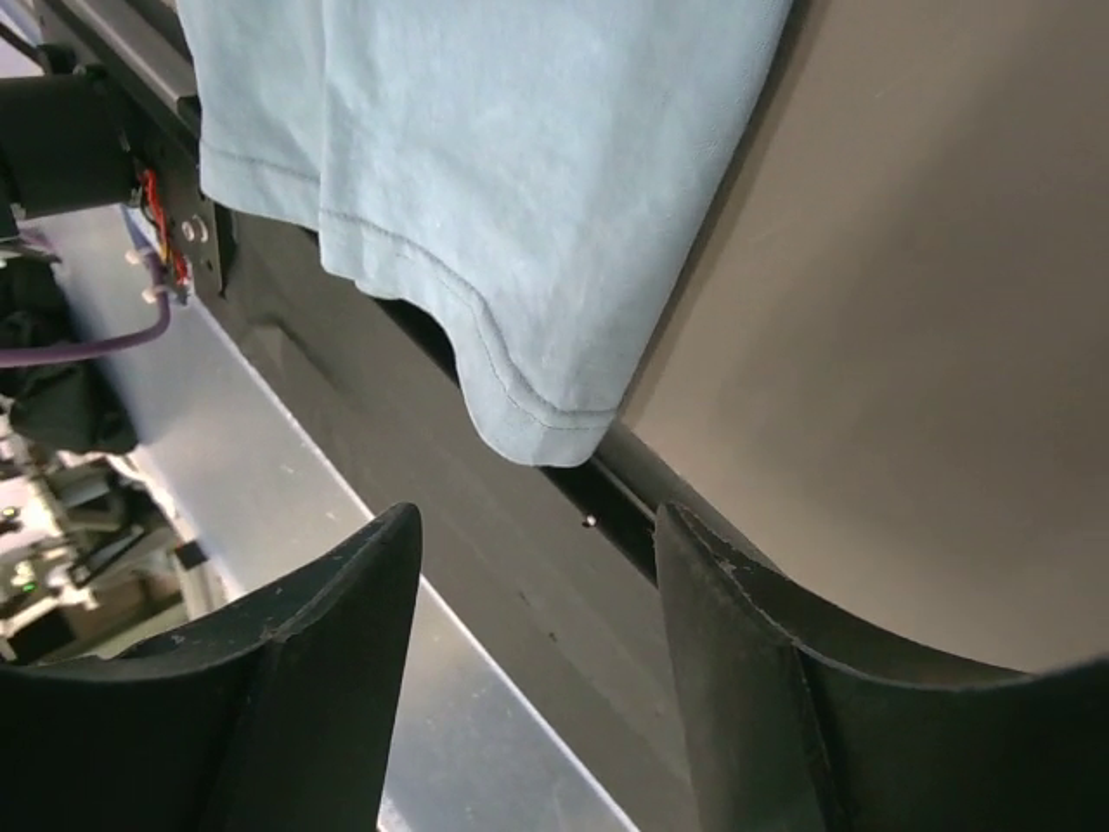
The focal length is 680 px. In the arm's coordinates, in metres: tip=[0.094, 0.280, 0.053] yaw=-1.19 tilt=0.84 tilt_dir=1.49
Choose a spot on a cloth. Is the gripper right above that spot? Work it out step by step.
Cloth: pixel (506, 165)
Where the gripper would land: (667, 433)
Offset right in the picture ≈ -0.051 m
Offset up in the picture ≈ 0.061 m
Picture right, in the arm's axes = (cos(yaw), sin(yaw)) = (cos(-1.19), sin(-1.19)) = (0.372, -0.928)
Picture up, in the arm's axes = (-sin(yaw), cos(yaw)) = (0.928, 0.372)
Move = offset right × picture right + offset up × picture up = -0.051 × (0.372, -0.928) + 0.061 × (0.928, 0.372) = (0.038, 0.070) m
New position = tip + move = (0.094, 0.280) + (0.038, 0.070) = (0.132, 0.350) m
Length of the move = √(0.038² + 0.070²) = 0.080 m
Lined up (within 0.02 m)? 0.080 ≥ 0.02, so no
